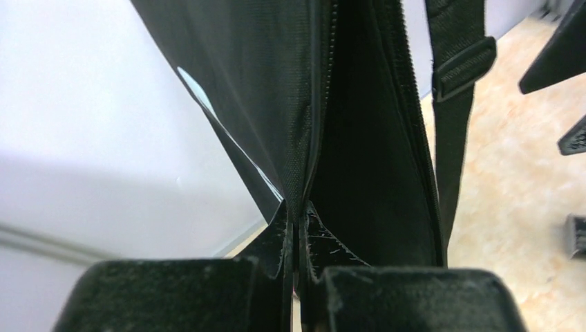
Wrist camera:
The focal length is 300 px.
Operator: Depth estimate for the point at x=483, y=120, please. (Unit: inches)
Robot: From where the picture was taken, the point at x=483, y=120 is about 25.4 inches away.
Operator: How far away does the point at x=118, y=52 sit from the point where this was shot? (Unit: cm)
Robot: The camera is separated from the point at x=118, y=52 by 44.5 centimeters.
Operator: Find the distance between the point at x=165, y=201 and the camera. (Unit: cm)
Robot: Seen from the camera, the point at x=165, y=201 lies at a depth of 65.3 centimeters.
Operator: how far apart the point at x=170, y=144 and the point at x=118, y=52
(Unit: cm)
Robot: The distance from the point at x=170, y=144 to the point at x=118, y=52 is 18.5 centimeters.
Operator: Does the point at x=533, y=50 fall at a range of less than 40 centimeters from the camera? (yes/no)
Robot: No.
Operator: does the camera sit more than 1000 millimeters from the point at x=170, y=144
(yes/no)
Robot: No.
